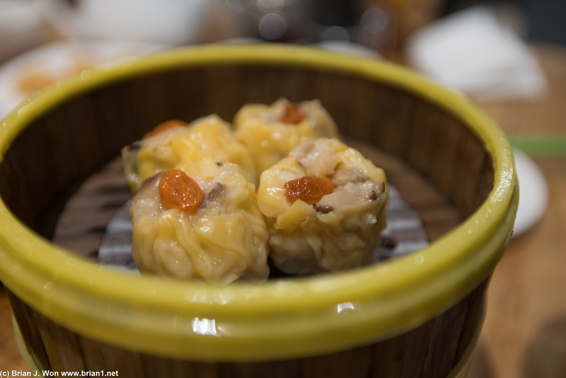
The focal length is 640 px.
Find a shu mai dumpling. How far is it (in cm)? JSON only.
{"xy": [199, 224], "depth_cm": 20.8}
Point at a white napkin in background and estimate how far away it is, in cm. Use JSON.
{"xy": [476, 56], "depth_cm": 50.1}
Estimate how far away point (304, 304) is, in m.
0.16
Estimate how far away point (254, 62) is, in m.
0.30
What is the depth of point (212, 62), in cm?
29.9
